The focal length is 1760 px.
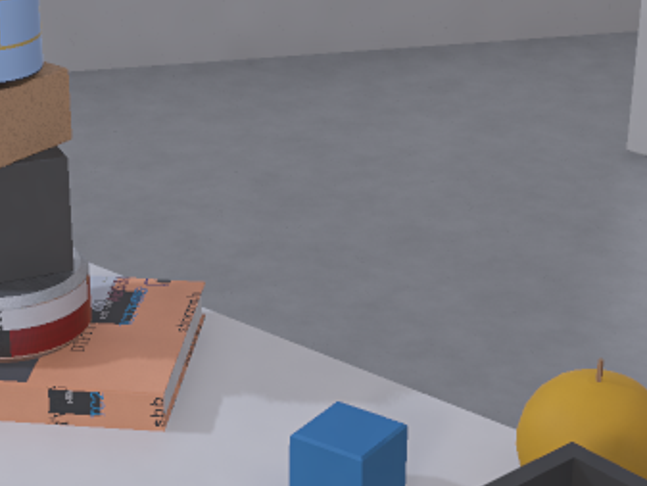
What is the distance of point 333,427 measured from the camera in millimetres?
759

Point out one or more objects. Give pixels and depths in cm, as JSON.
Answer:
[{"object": "book", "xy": [52, 388], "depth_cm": 82.3}, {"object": "cube", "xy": [348, 465], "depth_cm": 74.1}, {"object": "box", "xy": [2, 219], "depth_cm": 83.1}]

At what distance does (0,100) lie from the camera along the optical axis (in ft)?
2.645

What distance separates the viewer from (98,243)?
8.137 feet

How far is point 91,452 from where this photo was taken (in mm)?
808

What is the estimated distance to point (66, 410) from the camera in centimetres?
82.7

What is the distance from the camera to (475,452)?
813 millimetres
